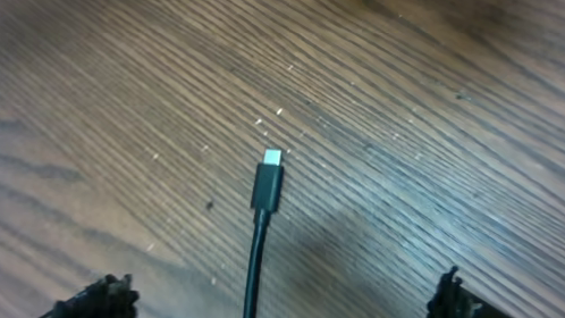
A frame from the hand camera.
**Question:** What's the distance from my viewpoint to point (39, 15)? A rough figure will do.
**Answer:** 8 inches.

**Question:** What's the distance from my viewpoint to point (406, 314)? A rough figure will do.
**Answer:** 6 inches.

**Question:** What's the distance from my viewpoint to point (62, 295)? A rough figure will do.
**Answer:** 6 inches.

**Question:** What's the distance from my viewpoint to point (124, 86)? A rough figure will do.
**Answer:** 7 inches.

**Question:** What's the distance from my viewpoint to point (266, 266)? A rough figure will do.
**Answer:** 6 inches.

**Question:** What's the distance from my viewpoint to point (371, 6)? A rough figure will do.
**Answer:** 7 inches.

